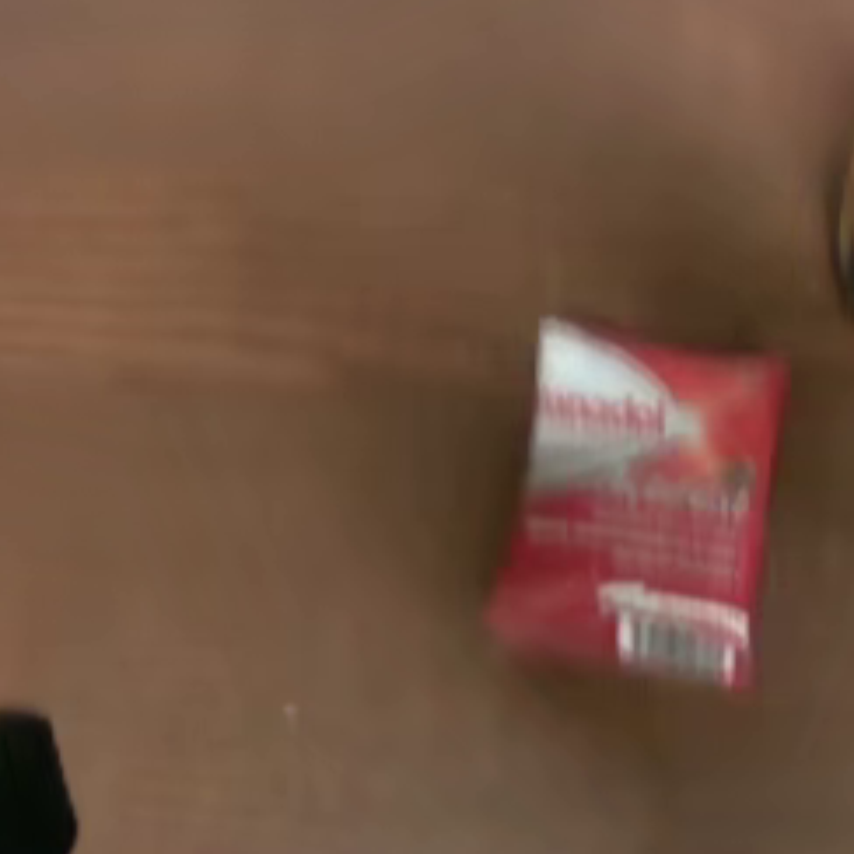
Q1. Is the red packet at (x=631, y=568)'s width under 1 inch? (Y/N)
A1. N

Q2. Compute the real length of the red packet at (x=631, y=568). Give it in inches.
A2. Best guess, 3.4 inches.

